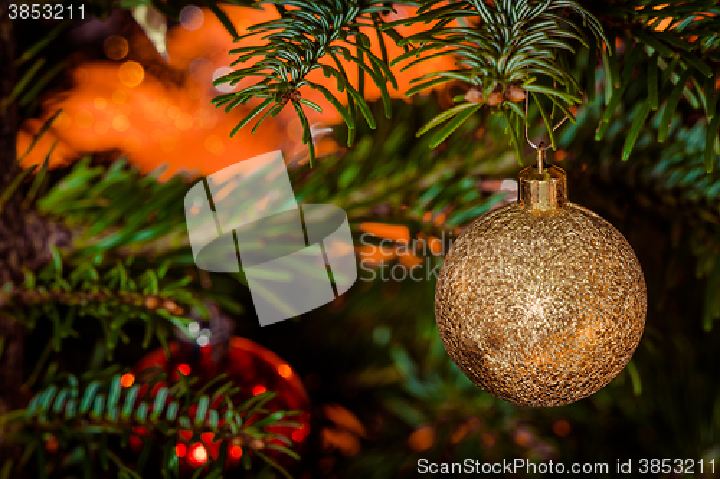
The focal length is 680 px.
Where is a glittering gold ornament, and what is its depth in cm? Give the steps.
Position in the image: (542, 297)
Edges: (539, 403), (542, 150)
Apparent size = √((542 - 539)² + (403 - 150)²) = 253 px
Physical size ≈ 6.1 cm
Distance from the camera = focal length × physical size / apparent size = 680 × 6.1 / 253 = 16.4 cm
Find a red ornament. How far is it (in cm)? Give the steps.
Position in the image: (244, 376)
Edges: (121, 380), (308, 400)
Apparent size = √((308 - 121)² + (400 - 380)²) = 188 px
Physical size ≈ 7.1 cm
Distance from the camera = focal length × physical size / apparent size = 680 × 7.1 / 188 = 25.7 cm
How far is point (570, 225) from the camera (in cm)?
16.4
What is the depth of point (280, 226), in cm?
23.7
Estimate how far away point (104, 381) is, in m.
0.23
